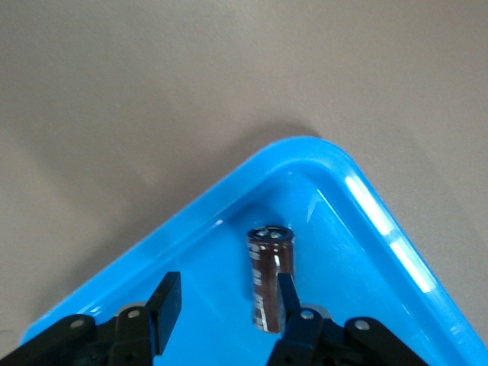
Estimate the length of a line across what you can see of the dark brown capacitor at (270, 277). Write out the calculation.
True size ≈ 6.7 cm
Edges: (270, 225), (270, 332)
Apparent size = 332 - 225 = 107 px
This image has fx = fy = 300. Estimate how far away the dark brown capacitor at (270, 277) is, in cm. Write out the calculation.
Depth = focal length * true size / apparent size = 300 * 6.7 / 107 = 18.8 cm
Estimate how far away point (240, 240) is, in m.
0.202
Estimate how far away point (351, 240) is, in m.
0.196
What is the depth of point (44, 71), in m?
0.193
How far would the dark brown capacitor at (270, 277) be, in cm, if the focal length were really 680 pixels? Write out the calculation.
Depth = focal length * true size / apparent size = 680 * 6.7 / 107 = 42.6 cm
